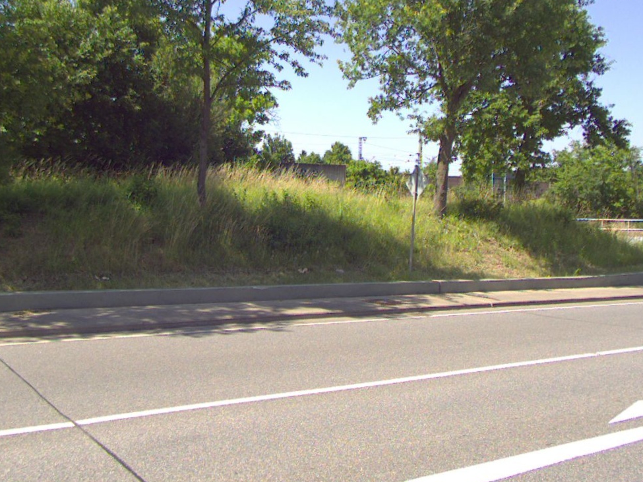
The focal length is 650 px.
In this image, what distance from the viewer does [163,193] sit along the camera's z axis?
1641 cm

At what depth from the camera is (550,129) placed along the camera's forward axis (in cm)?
3592

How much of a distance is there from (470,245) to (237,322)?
11.9 meters

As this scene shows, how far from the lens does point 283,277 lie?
14.5m

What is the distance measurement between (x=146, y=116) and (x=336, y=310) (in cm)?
1514

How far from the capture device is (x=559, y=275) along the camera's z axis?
19.1 metres

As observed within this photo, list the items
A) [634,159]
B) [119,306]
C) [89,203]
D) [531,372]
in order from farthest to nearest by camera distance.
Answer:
[634,159] > [89,203] > [119,306] > [531,372]

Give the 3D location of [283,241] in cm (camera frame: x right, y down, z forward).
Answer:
(-96, 0, 1613)

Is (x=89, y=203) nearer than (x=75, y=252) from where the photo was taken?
No

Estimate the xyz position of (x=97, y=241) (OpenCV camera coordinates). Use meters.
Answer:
(-4.80, 0.01, 13.44)

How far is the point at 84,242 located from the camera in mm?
13439

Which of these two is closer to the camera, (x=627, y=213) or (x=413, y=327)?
(x=413, y=327)

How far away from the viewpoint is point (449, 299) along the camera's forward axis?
46.6ft

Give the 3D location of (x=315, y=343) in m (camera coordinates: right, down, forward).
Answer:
(-0.10, 1.33, 8.84)

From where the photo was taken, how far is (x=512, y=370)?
7.56 meters

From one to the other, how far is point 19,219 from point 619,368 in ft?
38.3

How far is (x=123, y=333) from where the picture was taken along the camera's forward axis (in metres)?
8.89

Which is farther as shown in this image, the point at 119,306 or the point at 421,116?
the point at 421,116

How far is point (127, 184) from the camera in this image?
15982 mm

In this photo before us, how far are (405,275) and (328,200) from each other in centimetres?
497

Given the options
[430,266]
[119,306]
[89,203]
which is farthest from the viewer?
[430,266]

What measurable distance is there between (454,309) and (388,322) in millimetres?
2583

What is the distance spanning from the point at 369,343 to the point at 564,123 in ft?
90.3
